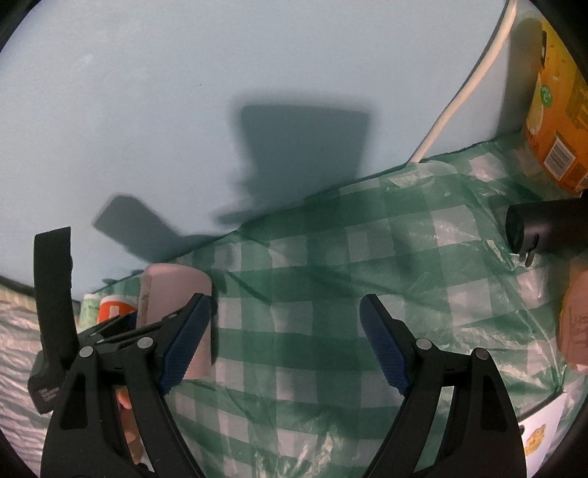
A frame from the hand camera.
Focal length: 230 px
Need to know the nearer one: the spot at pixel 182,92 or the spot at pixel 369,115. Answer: The spot at pixel 182,92
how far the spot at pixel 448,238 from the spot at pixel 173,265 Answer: 0.231 m
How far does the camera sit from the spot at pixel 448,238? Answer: 0.136 m
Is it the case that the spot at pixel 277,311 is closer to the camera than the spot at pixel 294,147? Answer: No
